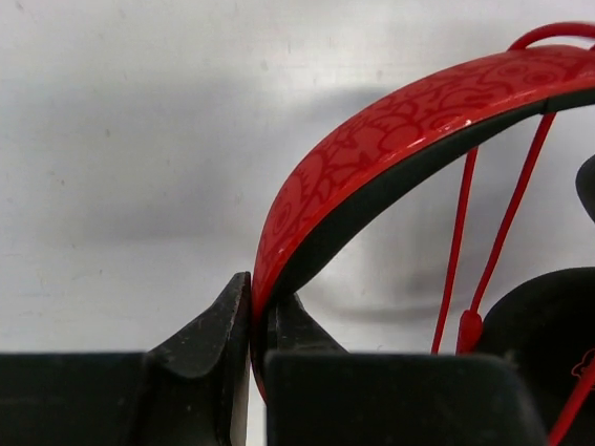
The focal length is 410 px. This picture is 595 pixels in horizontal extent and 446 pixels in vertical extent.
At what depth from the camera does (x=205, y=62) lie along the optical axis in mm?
196

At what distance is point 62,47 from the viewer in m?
0.19

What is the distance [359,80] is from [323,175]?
0.13 m

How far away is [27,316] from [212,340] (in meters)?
0.18

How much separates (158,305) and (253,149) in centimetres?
10.0

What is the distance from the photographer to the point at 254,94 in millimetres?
203

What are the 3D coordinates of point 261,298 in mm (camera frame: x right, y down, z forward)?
(-10, 20, 109)

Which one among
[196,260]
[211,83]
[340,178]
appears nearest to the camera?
[340,178]

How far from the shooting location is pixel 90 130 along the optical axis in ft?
0.64

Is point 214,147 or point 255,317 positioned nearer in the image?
point 255,317

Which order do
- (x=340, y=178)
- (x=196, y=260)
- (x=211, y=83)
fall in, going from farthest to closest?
1. (x=196, y=260)
2. (x=211, y=83)
3. (x=340, y=178)

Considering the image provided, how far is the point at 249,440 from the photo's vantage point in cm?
25.3

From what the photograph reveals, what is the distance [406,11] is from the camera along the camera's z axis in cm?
20.4

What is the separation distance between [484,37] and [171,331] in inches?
8.93

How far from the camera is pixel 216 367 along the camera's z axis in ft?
0.22

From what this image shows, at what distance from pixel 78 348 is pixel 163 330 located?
0.05 meters

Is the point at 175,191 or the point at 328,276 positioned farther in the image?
the point at 328,276

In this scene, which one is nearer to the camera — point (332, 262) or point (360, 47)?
point (360, 47)

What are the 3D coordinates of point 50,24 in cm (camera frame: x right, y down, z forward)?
(-11.1, -9.0, 18.3)

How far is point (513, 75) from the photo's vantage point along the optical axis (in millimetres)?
92

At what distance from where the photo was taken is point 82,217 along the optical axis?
8.09 inches

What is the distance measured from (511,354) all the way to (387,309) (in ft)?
0.29

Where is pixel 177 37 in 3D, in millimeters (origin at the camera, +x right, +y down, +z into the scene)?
(-56, -87, 192)
